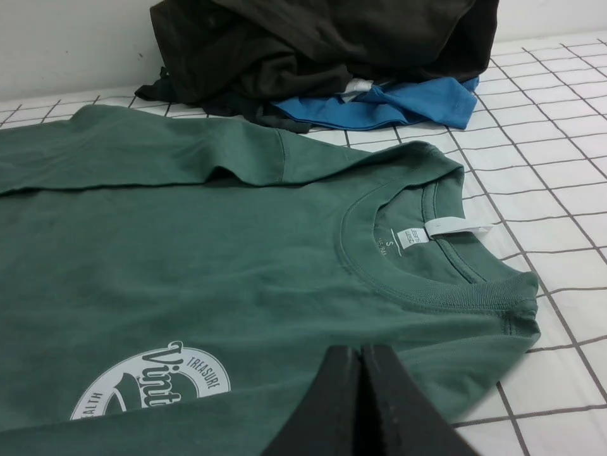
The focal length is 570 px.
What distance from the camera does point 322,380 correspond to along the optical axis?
0.320 ft

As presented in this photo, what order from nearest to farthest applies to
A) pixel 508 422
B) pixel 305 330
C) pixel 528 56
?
pixel 508 422
pixel 305 330
pixel 528 56

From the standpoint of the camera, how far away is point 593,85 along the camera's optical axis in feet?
2.017

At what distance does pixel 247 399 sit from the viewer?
0.989 feet

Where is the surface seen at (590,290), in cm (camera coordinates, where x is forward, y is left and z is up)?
(33.7, -17.3, -3.8)

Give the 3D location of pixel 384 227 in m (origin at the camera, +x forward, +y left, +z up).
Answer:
(0.425, -0.061, 0.001)

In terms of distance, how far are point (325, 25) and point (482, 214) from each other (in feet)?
0.994

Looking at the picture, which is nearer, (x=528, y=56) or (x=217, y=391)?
(x=217, y=391)

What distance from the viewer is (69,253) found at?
0.447m

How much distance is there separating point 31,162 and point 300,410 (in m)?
0.554

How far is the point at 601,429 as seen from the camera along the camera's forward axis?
0.836 feet

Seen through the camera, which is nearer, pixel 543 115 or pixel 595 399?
pixel 595 399

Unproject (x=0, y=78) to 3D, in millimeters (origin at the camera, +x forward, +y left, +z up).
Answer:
(739, 372, 184)

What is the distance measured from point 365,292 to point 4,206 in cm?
33.4

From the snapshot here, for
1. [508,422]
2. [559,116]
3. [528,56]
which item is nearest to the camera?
[508,422]

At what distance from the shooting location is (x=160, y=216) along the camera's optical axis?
48.2 cm

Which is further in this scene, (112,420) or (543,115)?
(543,115)

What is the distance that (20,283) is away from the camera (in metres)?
0.419

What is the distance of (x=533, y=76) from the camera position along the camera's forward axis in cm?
66.1

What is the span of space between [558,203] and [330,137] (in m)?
0.238

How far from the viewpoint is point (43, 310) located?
1.291 ft

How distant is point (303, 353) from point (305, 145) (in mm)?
263

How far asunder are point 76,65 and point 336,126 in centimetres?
35.8
